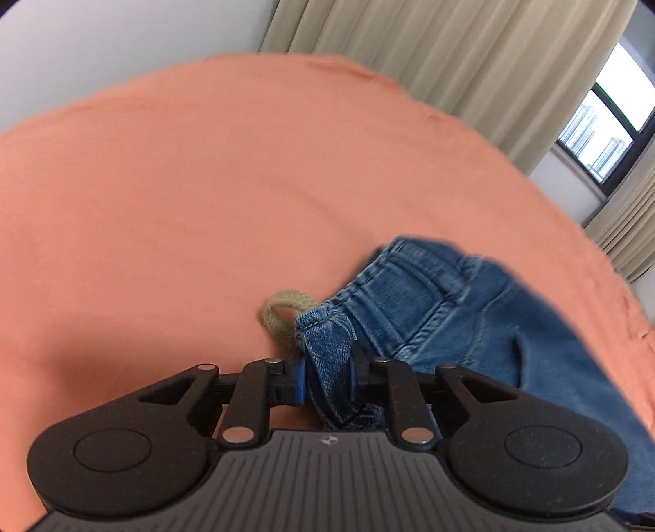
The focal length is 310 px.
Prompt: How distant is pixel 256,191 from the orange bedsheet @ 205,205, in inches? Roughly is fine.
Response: 2 in

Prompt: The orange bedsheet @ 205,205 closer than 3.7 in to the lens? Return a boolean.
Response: false

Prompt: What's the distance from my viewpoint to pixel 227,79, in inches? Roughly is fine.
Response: 13 in

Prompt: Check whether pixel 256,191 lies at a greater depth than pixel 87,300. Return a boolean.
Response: true

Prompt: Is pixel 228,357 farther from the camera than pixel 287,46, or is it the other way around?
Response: pixel 287,46

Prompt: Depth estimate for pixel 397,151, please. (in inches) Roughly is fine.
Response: 15 in

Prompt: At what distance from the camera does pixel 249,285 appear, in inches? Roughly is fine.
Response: 7 in

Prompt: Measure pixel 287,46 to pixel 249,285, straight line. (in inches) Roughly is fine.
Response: 54 in

